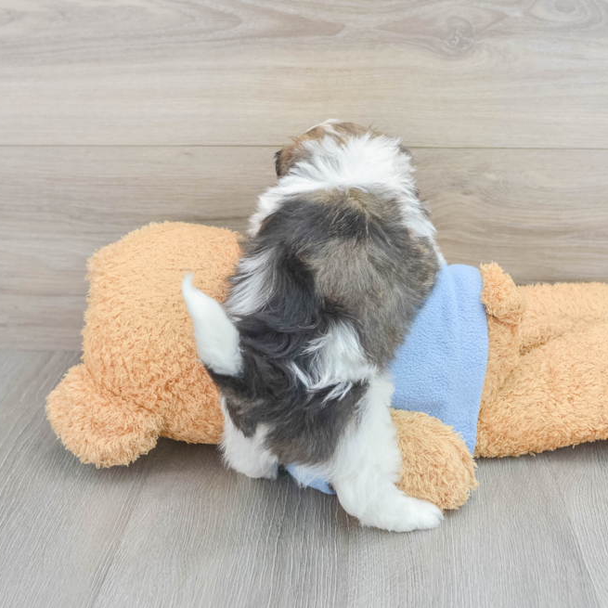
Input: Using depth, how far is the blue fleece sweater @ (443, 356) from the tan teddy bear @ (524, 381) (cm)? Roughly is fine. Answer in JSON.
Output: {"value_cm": 8}
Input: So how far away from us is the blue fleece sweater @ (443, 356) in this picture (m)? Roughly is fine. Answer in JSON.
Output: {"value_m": 0.55}
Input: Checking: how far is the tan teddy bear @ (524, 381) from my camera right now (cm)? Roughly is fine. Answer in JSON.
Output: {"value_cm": 60}
